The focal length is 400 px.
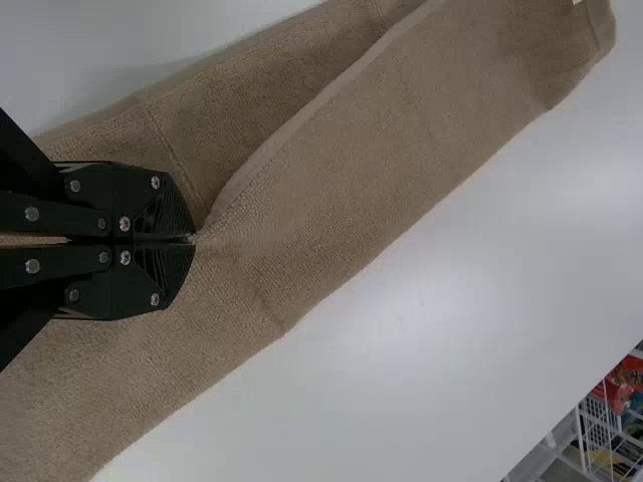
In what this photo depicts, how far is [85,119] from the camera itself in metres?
0.22

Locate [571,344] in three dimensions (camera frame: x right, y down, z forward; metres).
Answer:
(0.318, 0.139, 0.509)

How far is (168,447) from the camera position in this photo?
27.4cm

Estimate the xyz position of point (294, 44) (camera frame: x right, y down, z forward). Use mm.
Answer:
(-22, -135, 273)

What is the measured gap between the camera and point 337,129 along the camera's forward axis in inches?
11.71

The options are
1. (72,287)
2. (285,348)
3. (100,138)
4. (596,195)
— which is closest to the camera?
(72,287)

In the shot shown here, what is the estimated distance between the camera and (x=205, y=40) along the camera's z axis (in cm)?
24.7

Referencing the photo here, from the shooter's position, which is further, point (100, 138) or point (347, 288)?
point (347, 288)

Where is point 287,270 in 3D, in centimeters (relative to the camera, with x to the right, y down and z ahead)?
(-2.8, 2.4, 29.4)

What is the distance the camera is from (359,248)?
32.4 centimetres

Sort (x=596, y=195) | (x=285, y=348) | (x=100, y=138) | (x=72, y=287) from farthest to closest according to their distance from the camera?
1. (x=596, y=195)
2. (x=285, y=348)
3. (x=100, y=138)
4. (x=72, y=287)

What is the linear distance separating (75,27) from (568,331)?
1.906ft

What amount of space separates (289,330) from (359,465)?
0.16m

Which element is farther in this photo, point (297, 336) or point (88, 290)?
point (297, 336)

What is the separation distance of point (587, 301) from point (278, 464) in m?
0.44

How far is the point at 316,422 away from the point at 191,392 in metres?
0.12

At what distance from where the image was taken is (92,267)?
13.3 centimetres

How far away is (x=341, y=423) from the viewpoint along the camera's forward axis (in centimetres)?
34.6

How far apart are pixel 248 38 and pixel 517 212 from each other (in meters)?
0.32

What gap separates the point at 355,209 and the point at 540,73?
0.25m

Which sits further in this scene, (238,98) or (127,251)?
(238,98)

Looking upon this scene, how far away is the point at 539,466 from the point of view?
73.78 inches

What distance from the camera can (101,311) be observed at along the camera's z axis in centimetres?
14.0
